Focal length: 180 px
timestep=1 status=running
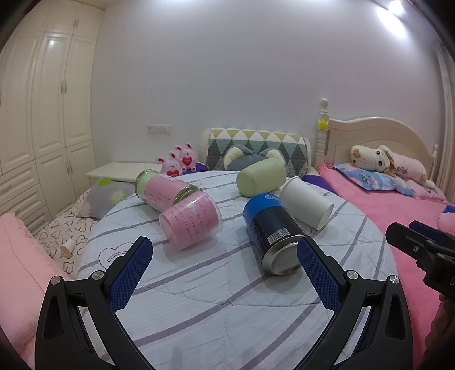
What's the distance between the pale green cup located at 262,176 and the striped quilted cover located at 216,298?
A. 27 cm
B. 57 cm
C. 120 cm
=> A.
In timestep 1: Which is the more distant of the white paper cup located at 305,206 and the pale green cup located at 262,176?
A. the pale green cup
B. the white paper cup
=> A.
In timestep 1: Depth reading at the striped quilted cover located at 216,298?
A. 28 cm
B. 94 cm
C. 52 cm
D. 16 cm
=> D.
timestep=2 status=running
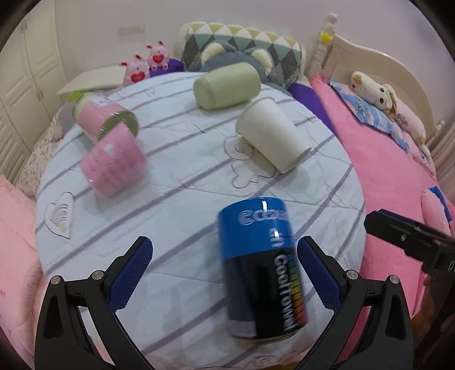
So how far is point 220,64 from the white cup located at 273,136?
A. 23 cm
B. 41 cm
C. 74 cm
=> C.
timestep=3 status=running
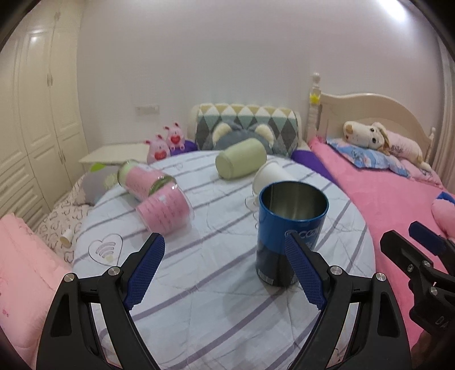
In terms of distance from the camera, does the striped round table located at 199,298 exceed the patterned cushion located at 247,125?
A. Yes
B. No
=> B.
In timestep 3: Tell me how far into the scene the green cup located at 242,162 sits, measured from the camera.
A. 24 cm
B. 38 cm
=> B.
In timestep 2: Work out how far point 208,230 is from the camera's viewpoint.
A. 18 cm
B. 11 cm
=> A.
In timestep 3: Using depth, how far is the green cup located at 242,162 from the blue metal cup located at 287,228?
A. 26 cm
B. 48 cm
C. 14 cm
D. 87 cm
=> A.
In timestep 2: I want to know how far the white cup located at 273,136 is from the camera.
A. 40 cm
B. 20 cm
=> B.
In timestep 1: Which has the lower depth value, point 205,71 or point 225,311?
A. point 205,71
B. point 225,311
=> B.
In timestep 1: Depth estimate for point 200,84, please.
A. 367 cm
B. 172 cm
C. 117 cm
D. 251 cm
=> C.
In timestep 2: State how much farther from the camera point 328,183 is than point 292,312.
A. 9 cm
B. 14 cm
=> B.
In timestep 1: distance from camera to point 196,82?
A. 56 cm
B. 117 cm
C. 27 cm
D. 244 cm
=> B.
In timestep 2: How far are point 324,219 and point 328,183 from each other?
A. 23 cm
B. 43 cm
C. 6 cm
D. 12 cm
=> C.
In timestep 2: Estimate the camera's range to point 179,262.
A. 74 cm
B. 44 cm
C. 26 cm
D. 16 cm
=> D.
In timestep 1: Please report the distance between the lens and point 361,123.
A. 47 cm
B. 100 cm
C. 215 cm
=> B.
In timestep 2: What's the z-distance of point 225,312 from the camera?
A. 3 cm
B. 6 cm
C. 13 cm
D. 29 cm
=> C.
